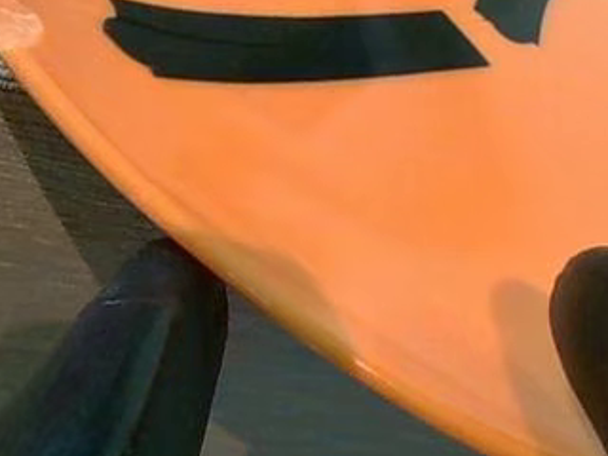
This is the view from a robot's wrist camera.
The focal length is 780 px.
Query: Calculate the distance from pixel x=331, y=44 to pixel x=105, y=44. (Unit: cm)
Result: 5 cm
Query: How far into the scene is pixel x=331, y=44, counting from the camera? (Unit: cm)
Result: 14 cm
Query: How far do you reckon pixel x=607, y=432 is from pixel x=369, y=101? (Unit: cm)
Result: 7 cm
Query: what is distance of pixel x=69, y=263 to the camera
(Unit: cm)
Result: 15 cm
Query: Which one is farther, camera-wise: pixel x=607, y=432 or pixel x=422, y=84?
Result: pixel x=422, y=84
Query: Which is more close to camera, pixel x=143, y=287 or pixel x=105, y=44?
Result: pixel x=143, y=287
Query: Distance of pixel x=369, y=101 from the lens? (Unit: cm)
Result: 13 cm
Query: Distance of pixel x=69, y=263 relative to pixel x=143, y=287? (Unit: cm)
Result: 7 cm
